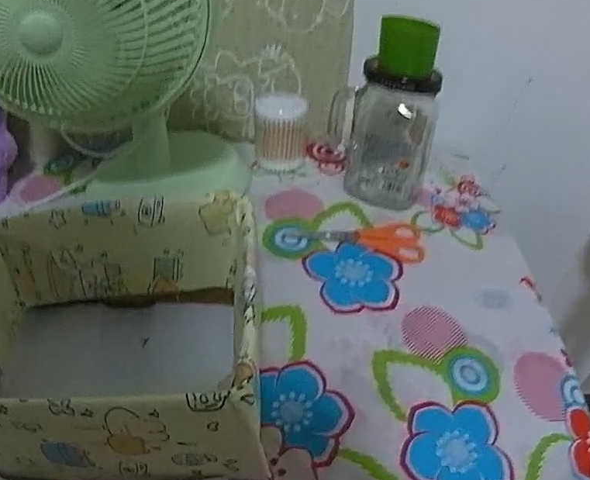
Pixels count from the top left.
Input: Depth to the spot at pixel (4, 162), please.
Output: 464 mm.
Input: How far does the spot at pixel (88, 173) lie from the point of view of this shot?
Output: 519 mm.
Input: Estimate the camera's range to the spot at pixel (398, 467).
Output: 265 mm.
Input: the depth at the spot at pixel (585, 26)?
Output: 478 mm.
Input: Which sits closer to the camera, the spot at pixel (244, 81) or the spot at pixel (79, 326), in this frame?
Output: The spot at pixel (79, 326).
